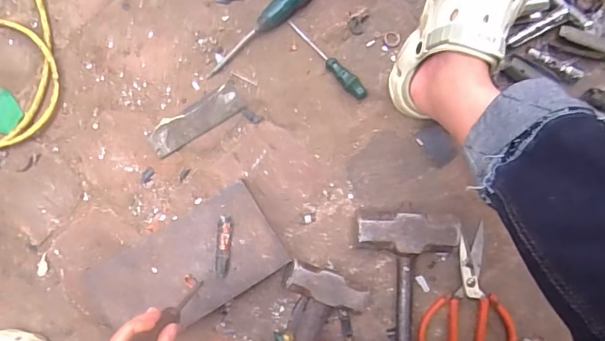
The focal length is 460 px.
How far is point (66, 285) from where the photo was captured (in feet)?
1.982

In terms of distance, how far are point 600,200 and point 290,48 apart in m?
0.410

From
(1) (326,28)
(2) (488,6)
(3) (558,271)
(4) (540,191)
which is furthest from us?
(1) (326,28)

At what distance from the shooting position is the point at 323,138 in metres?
0.618

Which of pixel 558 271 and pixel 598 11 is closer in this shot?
pixel 558 271

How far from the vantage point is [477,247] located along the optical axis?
1.980 ft

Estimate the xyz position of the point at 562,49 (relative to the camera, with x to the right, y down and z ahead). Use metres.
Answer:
(0.331, -0.154, 0.590)

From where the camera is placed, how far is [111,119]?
23.76 inches

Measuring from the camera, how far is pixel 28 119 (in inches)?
23.55

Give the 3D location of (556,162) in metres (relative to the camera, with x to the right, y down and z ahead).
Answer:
(0.186, -0.006, 0.340)

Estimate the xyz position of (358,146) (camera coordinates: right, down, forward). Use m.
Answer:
(0.074, -0.031, 0.616)

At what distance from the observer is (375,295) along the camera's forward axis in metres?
0.612

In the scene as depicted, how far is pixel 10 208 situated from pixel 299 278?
1.279 ft

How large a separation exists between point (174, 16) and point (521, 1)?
41.5 cm

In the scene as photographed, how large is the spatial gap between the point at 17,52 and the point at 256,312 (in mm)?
463

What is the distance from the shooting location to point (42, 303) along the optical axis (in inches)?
23.86

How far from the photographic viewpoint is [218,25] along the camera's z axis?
0.605m

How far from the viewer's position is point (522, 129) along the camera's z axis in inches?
14.75

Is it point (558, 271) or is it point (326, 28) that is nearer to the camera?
point (558, 271)

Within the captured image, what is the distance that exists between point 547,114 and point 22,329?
26.05 inches

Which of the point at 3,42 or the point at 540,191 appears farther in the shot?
the point at 3,42

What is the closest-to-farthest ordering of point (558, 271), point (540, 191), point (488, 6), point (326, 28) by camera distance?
point (558, 271)
point (540, 191)
point (488, 6)
point (326, 28)

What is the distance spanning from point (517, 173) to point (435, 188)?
244 mm
